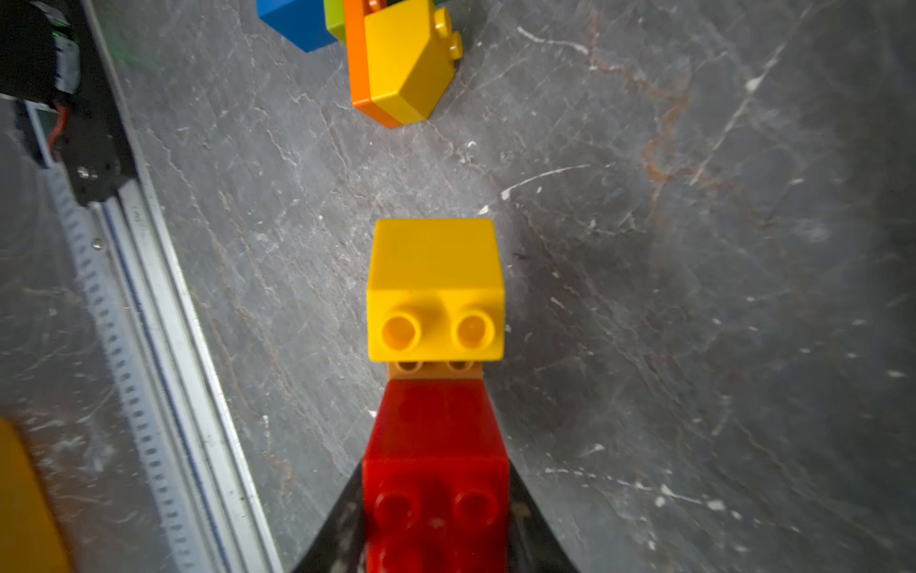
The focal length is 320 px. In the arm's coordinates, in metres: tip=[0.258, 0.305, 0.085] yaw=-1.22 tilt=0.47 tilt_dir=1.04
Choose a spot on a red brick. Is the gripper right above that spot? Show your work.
Red brick: at (435, 431)
Spot straight below the gripper: (443, 471)
Offset right in the image ≈ 0.003 m
Offset up in the image ≈ 0.020 m
Image right, in the arm's axes = (cos(yaw), sin(yaw)) = (cos(-1.22), sin(-1.22)) = (0.344, -0.939)
Image up, in the arm's axes = (-sin(yaw), cos(yaw)) = (0.939, 0.344)
Move = offset right × image right + offset up × image up = 0.003 × (0.344, -0.939) + 0.020 × (0.939, 0.344) = (0.020, 0.004) m
Target = tip + move = (0.258, 0.305) + (0.020, 0.004) = (0.278, 0.309) m
Distance to move = √(0.020² + 0.004²) = 0.02040 m
Lined up (within 0.02 m)? 0.02040 ≥ 0.02, so no
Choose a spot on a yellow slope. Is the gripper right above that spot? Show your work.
Yellow slope: at (435, 277)
Spot straight below the gripper: (443, 471)
Offset right in the image ≈ -0.001 m
Offset up in the image ≈ 0.053 m
Image right, in the arm's axes = (cos(yaw), sin(yaw)) = (cos(-1.22), sin(-1.22)) = (0.344, -0.939)
Image up, in the arm's axes = (-sin(yaw), cos(yaw)) = (0.939, 0.344)
Move = offset right × image right + offset up × image up = -0.001 × (0.344, -0.939) + 0.053 × (0.939, 0.344) = (0.049, 0.019) m
Target = tip + move = (0.258, 0.305) + (0.049, 0.019) = (0.307, 0.324) m
Distance to move = √(0.049² + 0.019²) = 0.053 m
Lined up (within 0.02 m)? 0.053 ≥ 0.02, so no
